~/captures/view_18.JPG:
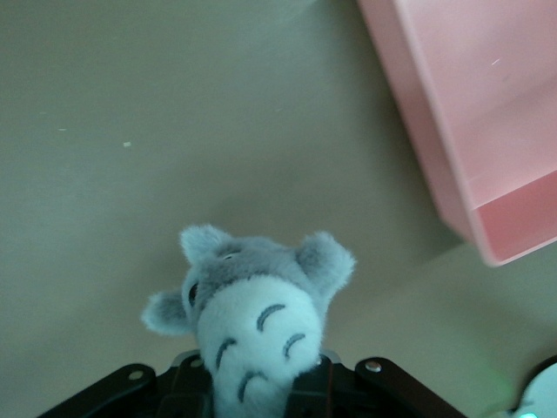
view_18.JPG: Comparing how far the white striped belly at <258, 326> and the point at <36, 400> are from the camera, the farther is the point at <36, 400>.
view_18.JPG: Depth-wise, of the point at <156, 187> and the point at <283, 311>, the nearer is the point at <283, 311>.
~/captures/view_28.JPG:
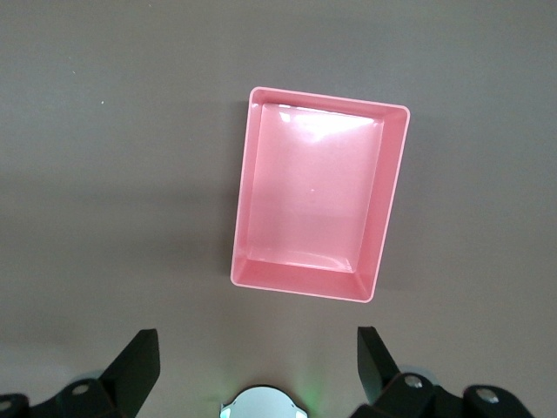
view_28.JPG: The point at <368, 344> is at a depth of 0.13 meters.
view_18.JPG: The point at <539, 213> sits 0.36 meters from the camera.
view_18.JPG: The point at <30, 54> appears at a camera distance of 0.34 meters.
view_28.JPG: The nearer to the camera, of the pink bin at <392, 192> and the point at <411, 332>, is the pink bin at <392, 192>.
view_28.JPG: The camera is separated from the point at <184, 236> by 0.65 meters.
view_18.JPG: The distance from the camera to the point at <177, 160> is 0.38 meters.
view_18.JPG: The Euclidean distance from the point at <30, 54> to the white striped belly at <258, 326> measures 0.39 meters.
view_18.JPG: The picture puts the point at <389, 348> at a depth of 0.47 meters.
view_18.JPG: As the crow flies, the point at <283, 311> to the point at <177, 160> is 0.31 meters.
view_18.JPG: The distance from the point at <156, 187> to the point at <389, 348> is 0.38 meters.
